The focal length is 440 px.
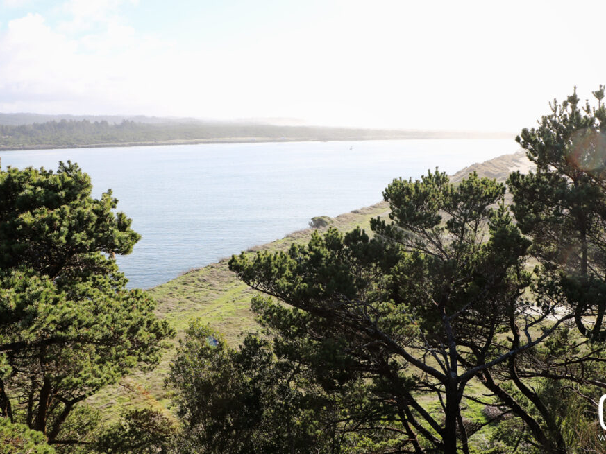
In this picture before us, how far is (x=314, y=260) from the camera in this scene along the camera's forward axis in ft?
48.5

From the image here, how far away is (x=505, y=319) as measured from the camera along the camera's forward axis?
50.6 ft

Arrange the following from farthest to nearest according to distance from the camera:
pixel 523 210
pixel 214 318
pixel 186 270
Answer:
pixel 186 270 → pixel 214 318 → pixel 523 210

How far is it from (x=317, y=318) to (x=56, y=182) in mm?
9790

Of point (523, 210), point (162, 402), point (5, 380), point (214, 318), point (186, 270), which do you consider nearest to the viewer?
point (5, 380)

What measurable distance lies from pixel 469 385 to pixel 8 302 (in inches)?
1073

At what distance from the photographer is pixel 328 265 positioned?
46.2 feet

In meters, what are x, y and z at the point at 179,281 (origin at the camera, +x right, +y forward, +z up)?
(-14.54, 52.33, -6.48)

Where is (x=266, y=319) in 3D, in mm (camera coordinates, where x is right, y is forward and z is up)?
(-1286, 15512, -3242)

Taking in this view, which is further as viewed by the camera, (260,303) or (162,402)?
(162,402)

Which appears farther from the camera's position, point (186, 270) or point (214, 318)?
point (186, 270)

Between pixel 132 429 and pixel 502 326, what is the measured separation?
13960 millimetres

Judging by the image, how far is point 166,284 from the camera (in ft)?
169

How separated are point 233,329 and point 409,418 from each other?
76.9 feet

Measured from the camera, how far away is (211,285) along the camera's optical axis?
2000 inches

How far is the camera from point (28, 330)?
10853mm

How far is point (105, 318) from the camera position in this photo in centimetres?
1305

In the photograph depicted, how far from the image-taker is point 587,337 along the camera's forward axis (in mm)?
14270

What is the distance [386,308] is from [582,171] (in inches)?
330

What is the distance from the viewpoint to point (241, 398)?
13507mm

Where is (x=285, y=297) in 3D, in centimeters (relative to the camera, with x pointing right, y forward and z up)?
(-58, 1481, -235)

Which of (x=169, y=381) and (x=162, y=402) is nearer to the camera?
(x=169, y=381)

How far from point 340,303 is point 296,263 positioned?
2506 mm
